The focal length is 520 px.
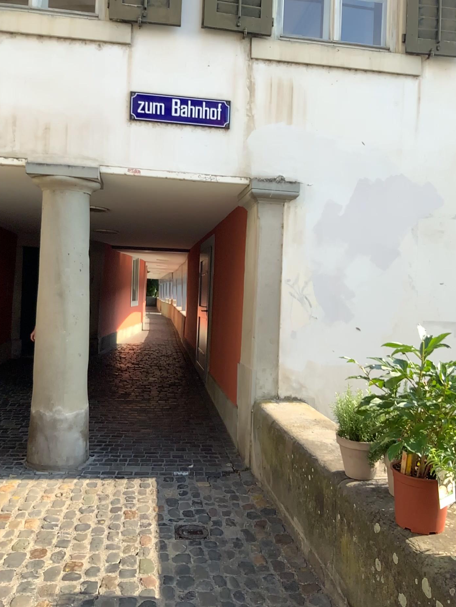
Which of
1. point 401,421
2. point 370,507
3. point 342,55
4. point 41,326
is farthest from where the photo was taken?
point 342,55

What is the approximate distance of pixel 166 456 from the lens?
428cm

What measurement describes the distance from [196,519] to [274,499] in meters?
0.56

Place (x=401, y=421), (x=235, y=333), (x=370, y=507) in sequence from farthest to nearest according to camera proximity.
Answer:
(x=235, y=333) > (x=370, y=507) > (x=401, y=421)

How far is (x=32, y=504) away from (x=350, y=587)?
201 centimetres

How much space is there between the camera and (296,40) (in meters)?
4.15

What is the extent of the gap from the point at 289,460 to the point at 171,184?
2.32 meters

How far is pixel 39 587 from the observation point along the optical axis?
241 centimetres

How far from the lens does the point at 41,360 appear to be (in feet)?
12.8

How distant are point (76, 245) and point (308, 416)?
2091mm

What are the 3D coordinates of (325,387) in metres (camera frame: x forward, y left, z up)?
(4.13, -0.77, -0.67)

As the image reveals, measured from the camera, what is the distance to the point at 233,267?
16.4ft

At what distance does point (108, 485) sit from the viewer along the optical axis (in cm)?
363

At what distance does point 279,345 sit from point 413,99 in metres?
2.30

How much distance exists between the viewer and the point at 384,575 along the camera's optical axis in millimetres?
1940

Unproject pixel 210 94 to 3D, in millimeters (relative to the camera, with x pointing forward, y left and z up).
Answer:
(3992, 130, 1596)

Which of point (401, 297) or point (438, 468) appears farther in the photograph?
point (401, 297)

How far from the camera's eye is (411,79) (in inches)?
168

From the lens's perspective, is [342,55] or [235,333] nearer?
[342,55]

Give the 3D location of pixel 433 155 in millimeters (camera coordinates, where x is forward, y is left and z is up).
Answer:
(4302, -1693, 1221)

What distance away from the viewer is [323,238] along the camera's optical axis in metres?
4.16

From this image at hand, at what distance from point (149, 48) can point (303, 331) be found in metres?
2.45

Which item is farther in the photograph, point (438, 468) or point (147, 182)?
point (147, 182)
